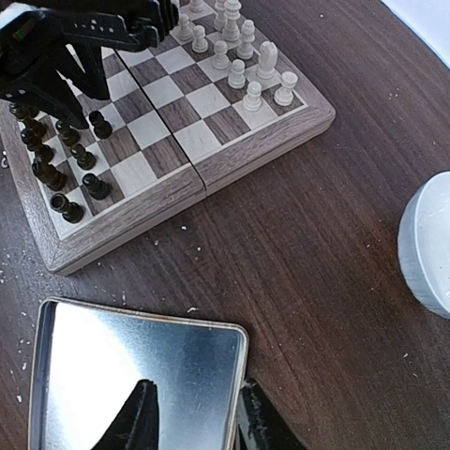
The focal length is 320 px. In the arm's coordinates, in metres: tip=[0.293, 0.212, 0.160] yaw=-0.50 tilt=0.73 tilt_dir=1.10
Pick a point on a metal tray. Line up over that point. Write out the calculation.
Metal tray: pixel (94, 349)
Spot straight below the gripper: (201, 352)
Gap right in the image ~ -0.086 m
Gap up in the image ~ 0.000 m
Image right, in the arm's axes = (cos(yaw), sin(yaw)) = (cos(-0.50), sin(-0.50)) = (0.878, -0.479)
Image up, in the arm's axes = (-sin(yaw), cos(yaw)) = (0.479, 0.878)
Move = gap right * image right + gap up * image up = -0.086 * (0.878, -0.479) + 0.000 * (0.479, 0.878) = (-0.076, 0.041) m
Target = tip + move = (0.293, 0.212) + (-0.076, 0.041) = (0.217, 0.253) m
Distance to move = sqrt((-0.076)**2 + 0.041**2) = 0.086 m
Lined up before moving (within 0.02 m)? 0.086 >= 0.02, so no
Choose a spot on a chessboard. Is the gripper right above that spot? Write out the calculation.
Chessboard: pixel (185, 140)
Spot straight below the gripper: (201, 352)
Gap right in the image ~ -0.009 m
Gap up in the image ~ 0.167 m
Image right, in the arm's axes = (cos(yaw), sin(yaw)) = (cos(-0.50), sin(-0.50)) = (0.878, -0.479)
Image up, in the arm's axes = (-sin(yaw), cos(yaw)) = (0.479, 0.878)
Move = gap right * image right + gap up * image up = -0.009 * (0.878, -0.479) + 0.167 * (0.479, 0.878) = (0.072, 0.151) m
Target = tip + move = (0.293, 0.212) + (0.072, 0.151) = (0.365, 0.363) m
Distance to move = sqrt(0.072**2 + 0.151**2) = 0.167 m
Lined up (within 0.02 m)? 0.167 >= 0.02, so no
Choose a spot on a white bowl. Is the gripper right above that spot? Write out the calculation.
White bowl: pixel (442, 241)
Spot straight below the gripper: (201, 352)
Gap right in the image ~ 0.220 m
Gap up in the image ~ 0.073 m
Image right, in the arm's axes = (cos(yaw), sin(yaw)) = (cos(-0.50), sin(-0.50)) = (0.878, -0.479)
Image up, in the arm's axes = (-sin(yaw), cos(yaw)) = (0.479, 0.878)
Move = gap right * image right + gap up * image up = 0.220 * (0.878, -0.479) + 0.073 * (0.479, 0.878) = (0.228, -0.041) m
Target = tip + move = (0.293, 0.212) + (0.228, -0.041) = (0.521, 0.171) m
Distance to move = sqrt(0.228**2 + (-0.041)**2) = 0.232 m
Lined up (within 0.02 m)? 0.232 >= 0.02, so no
